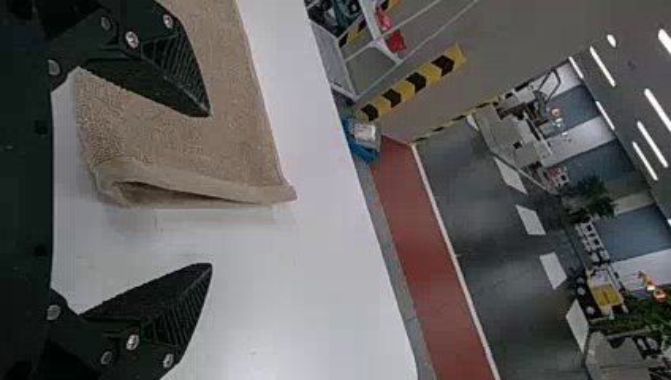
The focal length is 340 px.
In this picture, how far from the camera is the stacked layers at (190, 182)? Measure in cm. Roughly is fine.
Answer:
24cm
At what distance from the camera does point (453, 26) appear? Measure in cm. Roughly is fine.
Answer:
200cm
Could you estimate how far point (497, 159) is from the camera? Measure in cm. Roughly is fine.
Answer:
649cm
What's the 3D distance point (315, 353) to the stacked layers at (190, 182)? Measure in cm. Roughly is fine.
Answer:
18cm
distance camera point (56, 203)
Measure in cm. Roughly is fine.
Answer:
20cm
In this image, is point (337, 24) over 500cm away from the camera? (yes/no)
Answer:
no
